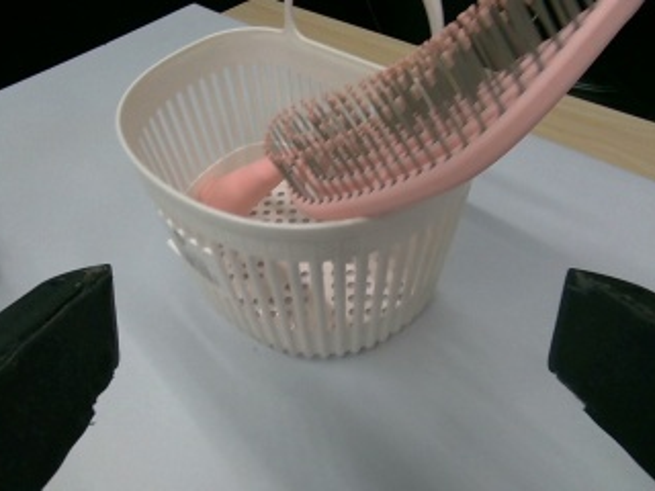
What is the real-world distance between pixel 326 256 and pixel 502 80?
0.072 m

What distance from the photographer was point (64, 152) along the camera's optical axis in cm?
34.3

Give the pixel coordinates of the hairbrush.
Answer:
(439,123)

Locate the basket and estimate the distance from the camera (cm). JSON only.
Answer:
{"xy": [306, 254], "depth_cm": 14.8}

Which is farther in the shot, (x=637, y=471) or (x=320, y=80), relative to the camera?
(x=320, y=80)

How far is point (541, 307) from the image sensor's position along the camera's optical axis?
0.235 meters

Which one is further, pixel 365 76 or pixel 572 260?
pixel 572 260

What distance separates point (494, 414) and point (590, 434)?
3.8 centimetres

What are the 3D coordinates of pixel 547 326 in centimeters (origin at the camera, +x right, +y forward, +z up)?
(10.7, 22.8, -4.0)

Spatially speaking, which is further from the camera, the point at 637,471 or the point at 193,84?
the point at 193,84

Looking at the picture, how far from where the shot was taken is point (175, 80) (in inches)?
8.73

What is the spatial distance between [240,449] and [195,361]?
5.1 cm

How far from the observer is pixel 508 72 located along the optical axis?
0.116m

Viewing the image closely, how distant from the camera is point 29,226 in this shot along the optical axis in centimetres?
29.1

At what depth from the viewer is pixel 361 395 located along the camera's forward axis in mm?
208

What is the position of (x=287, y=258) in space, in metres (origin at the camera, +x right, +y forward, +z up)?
(-0.014, 0.151, -0.005)

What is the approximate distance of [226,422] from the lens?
0.662 feet

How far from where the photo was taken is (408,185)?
12.2cm

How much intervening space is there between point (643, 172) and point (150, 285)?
33.8 centimetres
